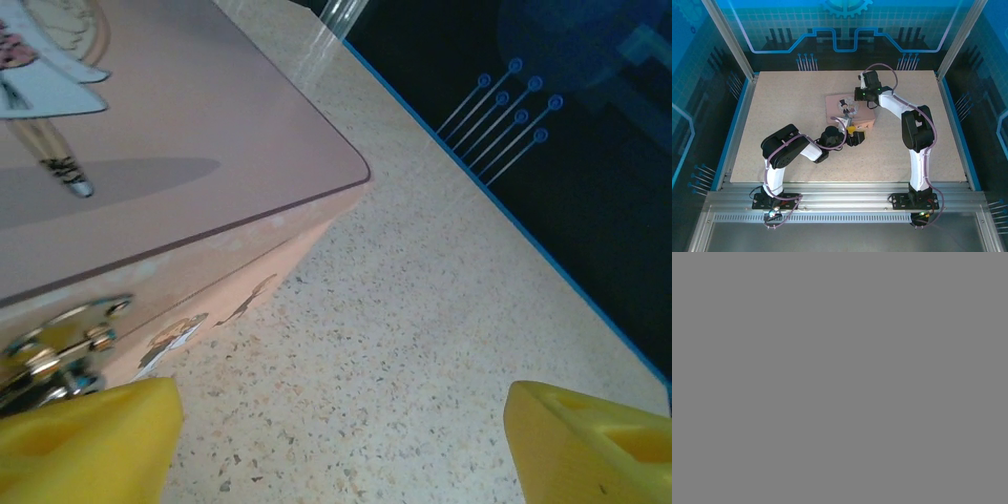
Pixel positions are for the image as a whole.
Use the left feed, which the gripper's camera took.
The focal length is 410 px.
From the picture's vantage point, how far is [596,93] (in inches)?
19.70

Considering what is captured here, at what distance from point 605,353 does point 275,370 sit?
1.326 feet

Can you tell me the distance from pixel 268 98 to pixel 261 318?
3.96 inches

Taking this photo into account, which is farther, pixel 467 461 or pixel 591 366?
pixel 591 366

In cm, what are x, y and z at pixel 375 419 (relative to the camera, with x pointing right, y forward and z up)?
(1.9, 19.6, -8.1)

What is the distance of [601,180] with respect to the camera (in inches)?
20.31

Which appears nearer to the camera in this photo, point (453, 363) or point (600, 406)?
point (600, 406)

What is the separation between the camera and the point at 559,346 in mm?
373

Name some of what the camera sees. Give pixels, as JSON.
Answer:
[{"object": "padlock", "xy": [52, 352]}]

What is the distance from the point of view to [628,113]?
1.594 feet

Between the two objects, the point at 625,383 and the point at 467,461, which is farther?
the point at 625,383

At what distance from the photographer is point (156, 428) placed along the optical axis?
0.08 meters

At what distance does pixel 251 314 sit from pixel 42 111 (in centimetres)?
12.7

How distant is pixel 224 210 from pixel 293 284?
0.431 ft

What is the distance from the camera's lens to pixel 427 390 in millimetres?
231

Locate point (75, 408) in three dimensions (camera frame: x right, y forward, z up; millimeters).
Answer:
(-47, 73, -29)

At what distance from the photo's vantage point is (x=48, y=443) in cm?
7.0

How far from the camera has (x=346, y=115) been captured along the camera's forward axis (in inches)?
16.84
